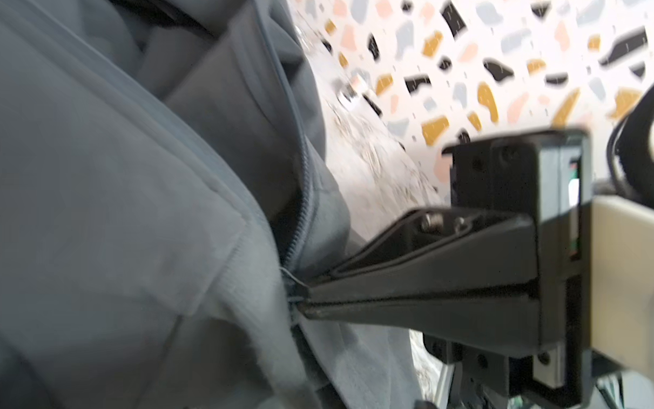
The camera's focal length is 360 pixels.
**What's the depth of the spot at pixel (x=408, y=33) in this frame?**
67.0 centimetres

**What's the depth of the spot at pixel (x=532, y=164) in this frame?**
12.7 centimetres

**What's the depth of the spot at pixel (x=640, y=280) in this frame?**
11.4 centimetres

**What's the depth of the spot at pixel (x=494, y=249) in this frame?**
12.4 centimetres

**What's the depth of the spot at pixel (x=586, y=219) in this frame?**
13.2 centimetres

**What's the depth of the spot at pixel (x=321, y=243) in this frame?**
14.0 centimetres

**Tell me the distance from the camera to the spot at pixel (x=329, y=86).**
55.9 centimetres

